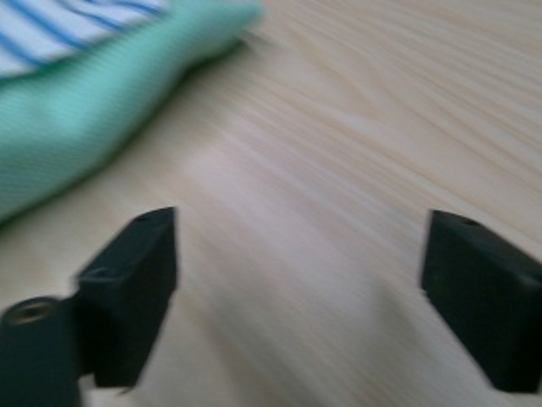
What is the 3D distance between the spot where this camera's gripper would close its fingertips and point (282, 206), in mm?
22

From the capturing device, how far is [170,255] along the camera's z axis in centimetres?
8.6

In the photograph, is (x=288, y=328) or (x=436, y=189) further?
(x=436, y=189)

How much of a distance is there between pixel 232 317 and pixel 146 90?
0.094 meters

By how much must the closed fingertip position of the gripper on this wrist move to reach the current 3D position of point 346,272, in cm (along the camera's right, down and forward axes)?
(1.8, 1.6, 0.8)

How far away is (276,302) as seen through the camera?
0.116 m

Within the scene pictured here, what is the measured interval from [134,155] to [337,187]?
81mm

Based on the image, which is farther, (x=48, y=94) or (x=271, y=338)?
(x=48, y=94)

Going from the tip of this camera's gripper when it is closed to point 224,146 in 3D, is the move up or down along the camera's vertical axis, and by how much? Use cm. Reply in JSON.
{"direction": "up", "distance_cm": 2.9}

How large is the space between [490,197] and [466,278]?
0.231 ft

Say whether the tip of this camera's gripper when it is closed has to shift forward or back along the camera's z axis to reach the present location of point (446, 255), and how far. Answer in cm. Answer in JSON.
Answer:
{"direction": "back", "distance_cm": 2.8}

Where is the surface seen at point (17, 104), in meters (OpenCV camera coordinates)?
(-0.092, -0.036, 0.131)

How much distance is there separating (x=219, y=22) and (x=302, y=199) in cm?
8.6

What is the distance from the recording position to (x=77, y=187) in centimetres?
13.9

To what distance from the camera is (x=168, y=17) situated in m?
0.149

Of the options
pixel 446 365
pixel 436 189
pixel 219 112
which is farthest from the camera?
pixel 219 112

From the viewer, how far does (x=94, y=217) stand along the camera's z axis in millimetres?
132

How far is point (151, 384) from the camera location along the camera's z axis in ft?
0.343

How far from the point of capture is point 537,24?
0.604ft

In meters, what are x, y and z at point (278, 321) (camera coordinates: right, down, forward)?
(0.002, 0.036, 0.113)

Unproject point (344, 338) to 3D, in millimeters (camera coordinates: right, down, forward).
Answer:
(22, 40, 110)

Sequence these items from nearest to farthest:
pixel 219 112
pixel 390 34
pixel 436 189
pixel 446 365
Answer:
pixel 446 365 → pixel 436 189 → pixel 219 112 → pixel 390 34

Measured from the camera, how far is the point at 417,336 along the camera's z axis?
0.362 feet

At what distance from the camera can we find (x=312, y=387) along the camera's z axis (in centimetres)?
10.4

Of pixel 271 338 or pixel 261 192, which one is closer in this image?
pixel 271 338

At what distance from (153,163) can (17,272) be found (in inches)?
2.34

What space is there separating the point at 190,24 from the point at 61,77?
5.5cm
